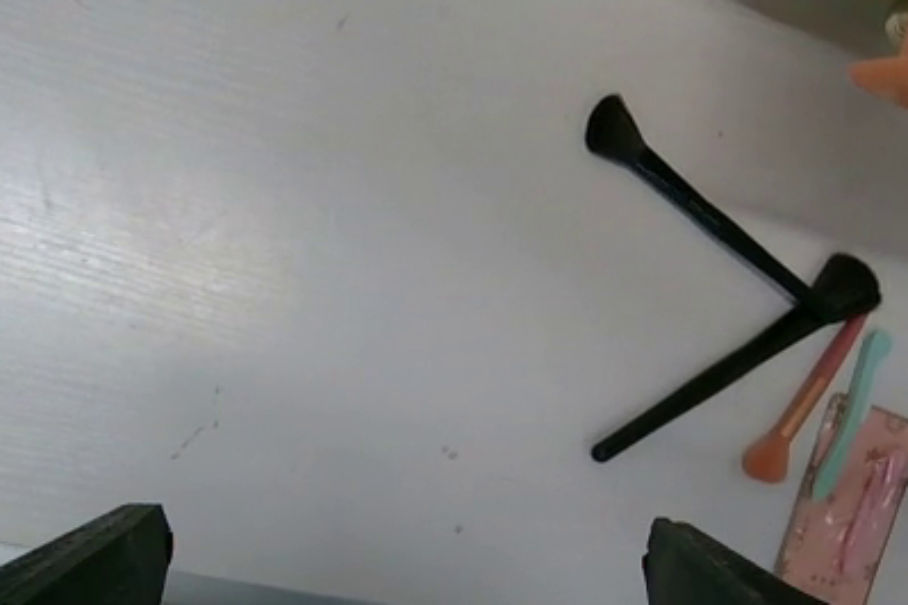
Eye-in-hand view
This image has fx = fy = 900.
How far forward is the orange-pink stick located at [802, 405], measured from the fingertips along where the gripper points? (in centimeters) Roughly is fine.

Roughly 25 cm.

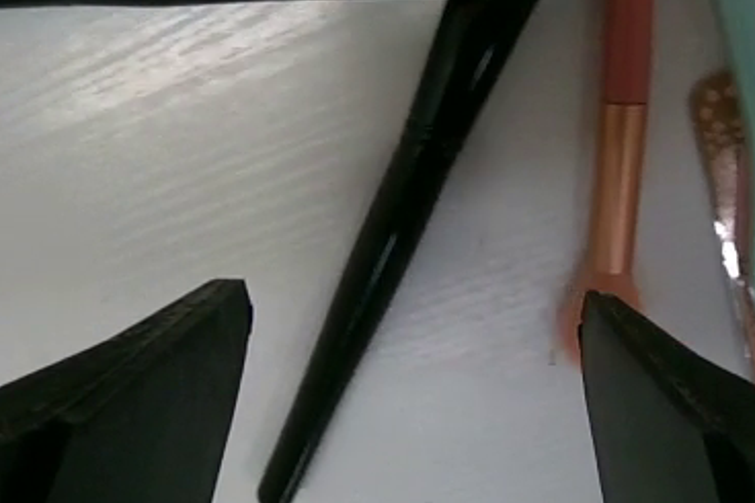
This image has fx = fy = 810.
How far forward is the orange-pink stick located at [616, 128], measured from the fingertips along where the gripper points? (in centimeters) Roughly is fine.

Roughly 5 cm.

